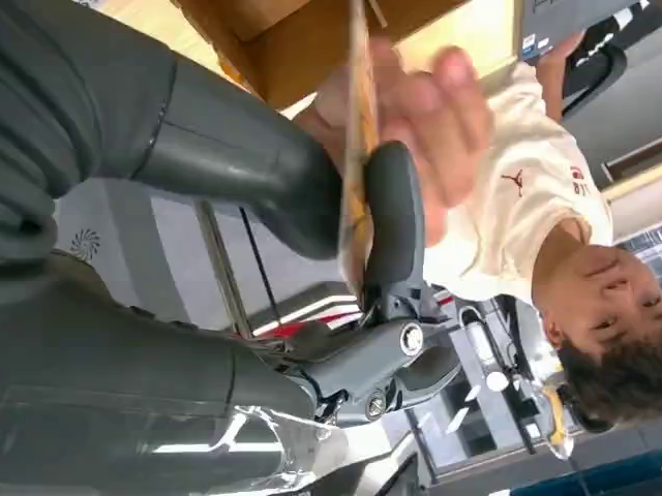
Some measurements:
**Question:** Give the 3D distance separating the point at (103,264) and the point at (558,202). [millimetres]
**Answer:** 1098 millimetres

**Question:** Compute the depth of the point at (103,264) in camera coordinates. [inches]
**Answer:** 47.9 inches

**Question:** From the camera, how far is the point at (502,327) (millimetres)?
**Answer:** 1800 millimetres

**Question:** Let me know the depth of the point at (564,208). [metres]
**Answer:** 0.665 metres

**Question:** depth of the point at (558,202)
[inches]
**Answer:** 26.2 inches

